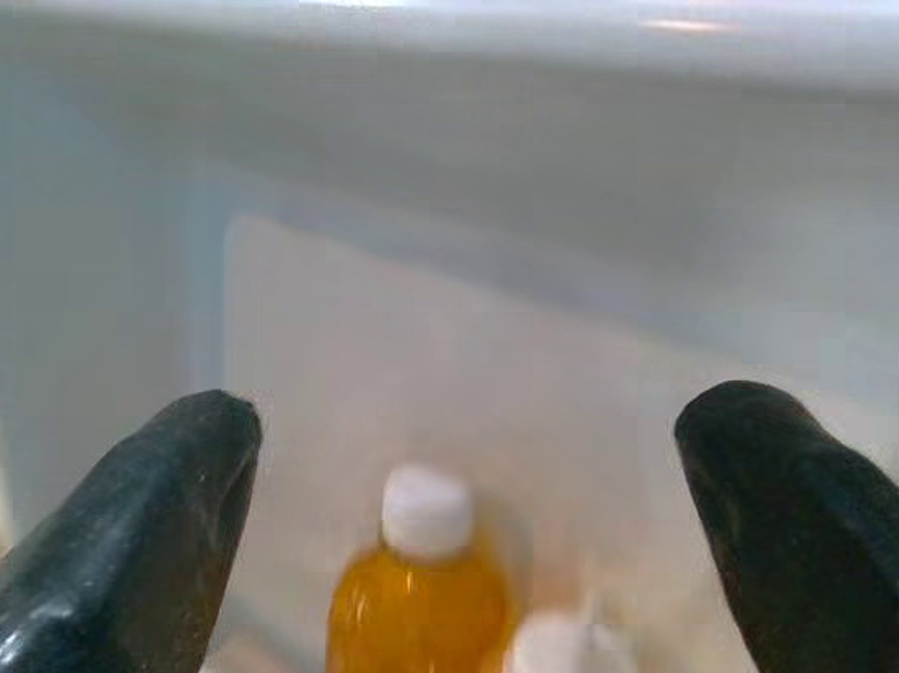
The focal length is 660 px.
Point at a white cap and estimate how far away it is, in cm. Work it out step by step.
Pixel: (426, 504)
Endpoints: (427, 467), (427, 558)
Size in the image = 558 - 467 = 91 px
Actual size ~ 2.8 cm
Depth = focal length * actual size / size in the image = 660 * 2.8 / 91 = 20.3 cm
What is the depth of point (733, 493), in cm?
8.6
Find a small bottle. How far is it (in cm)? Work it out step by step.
Pixel: (420, 605)
Endpoints: (331, 604), (485, 656)
Size in the image = sqrt((485 - 331)**2 + (656 - 604)**2) = 163 px
Actual size ~ 5.4 cm
Depth = focal length * actual size / size in the image = 660 * 5.4 / 163 = 21.9 cm
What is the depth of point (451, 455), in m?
0.23
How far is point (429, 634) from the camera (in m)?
0.20
